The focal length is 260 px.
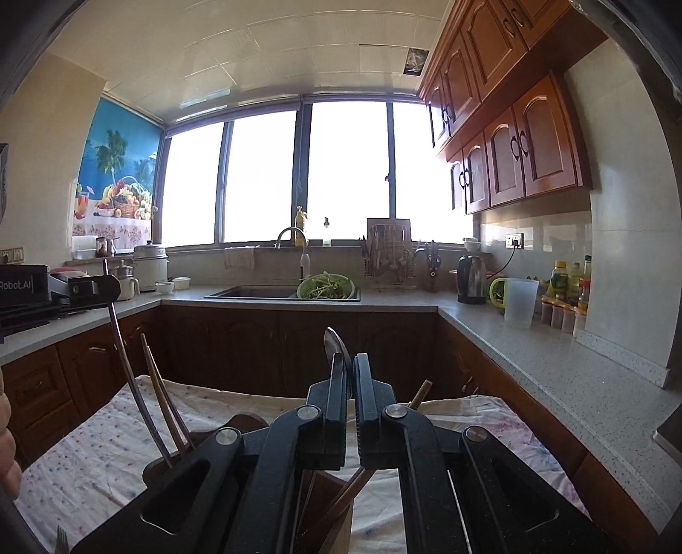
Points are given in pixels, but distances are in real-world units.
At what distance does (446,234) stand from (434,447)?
1900mm

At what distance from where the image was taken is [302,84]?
1.507 m

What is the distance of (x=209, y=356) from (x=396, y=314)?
0.968m

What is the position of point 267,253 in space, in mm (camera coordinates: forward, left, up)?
(1664, 521, 254)

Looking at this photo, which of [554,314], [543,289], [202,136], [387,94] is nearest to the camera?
[554,314]

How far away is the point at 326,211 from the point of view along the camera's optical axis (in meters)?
1.796

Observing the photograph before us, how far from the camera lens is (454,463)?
63 millimetres

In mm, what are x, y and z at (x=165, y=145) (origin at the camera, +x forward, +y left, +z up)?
(1702, 1660, 1346)

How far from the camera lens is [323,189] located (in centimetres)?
178.5

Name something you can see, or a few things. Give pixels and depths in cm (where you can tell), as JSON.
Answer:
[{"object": "green colander", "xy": [325, 287], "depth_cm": 139.8}, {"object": "counter", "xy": [532, 341], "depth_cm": 60.6}, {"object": "metal spoon", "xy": [335, 341]}, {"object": "fork", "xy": [61, 539]}, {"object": "kettle", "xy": [471, 277], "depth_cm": 113.4}, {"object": "holder", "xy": [159, 468]}]

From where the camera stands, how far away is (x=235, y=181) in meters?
1.813

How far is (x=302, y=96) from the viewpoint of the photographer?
5.364 feet

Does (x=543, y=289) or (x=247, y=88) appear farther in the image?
(x=247, y=88)

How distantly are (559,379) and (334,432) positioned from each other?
552 mm

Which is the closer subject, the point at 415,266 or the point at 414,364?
the point at 414,364

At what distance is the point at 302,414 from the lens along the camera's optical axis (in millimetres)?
77

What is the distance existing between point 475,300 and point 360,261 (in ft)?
2.472

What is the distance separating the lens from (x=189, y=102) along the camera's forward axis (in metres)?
1.459
